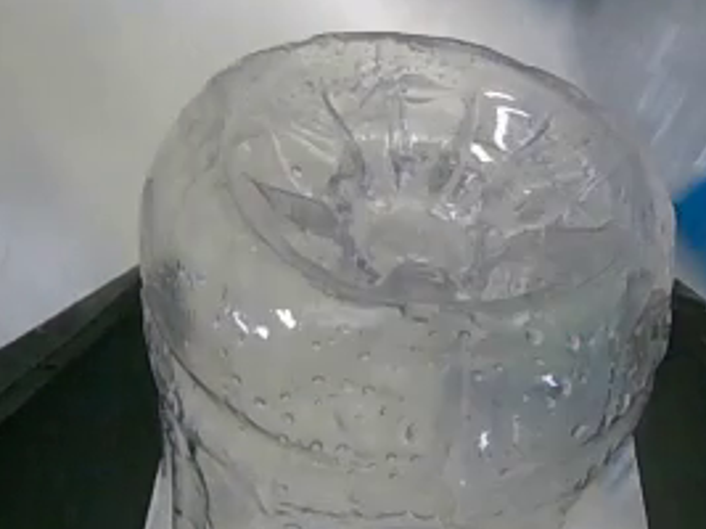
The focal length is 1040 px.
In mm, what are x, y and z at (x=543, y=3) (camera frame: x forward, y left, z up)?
(398, -75, 103)

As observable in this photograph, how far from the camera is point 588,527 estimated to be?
0.410m

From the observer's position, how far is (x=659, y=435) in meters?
0.123

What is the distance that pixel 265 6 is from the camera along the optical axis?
0.417 metres

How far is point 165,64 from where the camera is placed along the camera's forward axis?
42.6 cm

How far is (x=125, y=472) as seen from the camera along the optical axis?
0.127 metres

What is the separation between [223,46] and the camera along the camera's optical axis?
1.383ft

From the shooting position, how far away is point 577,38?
1.302ft

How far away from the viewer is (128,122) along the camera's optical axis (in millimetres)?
431

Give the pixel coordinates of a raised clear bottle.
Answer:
(405, 321)

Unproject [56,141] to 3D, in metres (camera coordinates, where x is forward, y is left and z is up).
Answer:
(0.437, 0.122, 0.051)
